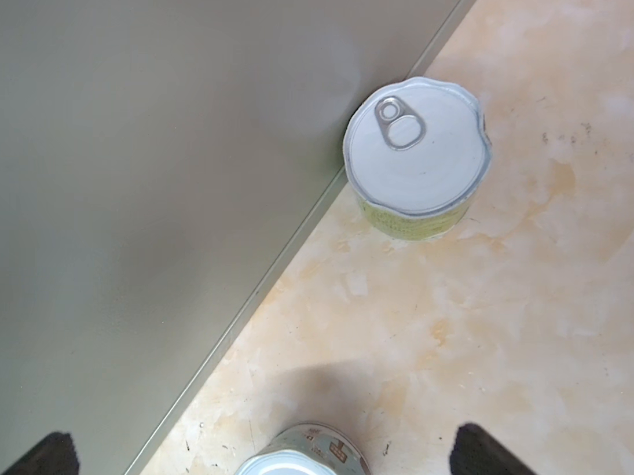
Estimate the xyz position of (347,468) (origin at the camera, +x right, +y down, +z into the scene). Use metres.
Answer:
(0.014, 0.119, 0.223)

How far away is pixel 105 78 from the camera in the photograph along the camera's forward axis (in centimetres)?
9.1

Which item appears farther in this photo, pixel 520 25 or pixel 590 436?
pixel 520 25

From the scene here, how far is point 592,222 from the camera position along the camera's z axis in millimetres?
250

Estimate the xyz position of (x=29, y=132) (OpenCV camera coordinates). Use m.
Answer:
(-0.067, -0.023, 0.082)

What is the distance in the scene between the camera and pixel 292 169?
0.678ft

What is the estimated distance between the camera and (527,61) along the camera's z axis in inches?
10.86

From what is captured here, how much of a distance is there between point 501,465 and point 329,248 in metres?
0.199

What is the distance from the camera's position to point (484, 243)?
0.850 ft

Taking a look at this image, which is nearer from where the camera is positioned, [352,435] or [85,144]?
[85,144]

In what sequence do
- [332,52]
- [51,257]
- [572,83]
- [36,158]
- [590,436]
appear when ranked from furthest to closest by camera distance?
[572,83] > [590,436] > [332,52] > [51,257] > [36,158]

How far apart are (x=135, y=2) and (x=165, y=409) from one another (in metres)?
0.237

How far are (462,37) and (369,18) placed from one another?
0.132 metres

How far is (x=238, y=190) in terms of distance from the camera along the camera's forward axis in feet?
0.571

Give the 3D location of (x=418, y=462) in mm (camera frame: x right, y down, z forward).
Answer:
(57, 123, 243)

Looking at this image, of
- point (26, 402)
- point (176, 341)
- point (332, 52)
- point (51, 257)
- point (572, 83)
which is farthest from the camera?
point (572, 83)

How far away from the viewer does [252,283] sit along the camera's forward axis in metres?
0.251

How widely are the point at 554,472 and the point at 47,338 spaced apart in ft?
0.837

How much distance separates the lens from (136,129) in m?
0.108

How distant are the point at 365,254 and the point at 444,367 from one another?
0.079 m

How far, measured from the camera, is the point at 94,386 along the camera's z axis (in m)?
0.165

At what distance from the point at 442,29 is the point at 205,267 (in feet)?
0.717

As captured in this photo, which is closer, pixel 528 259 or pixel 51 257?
pixel 51 257
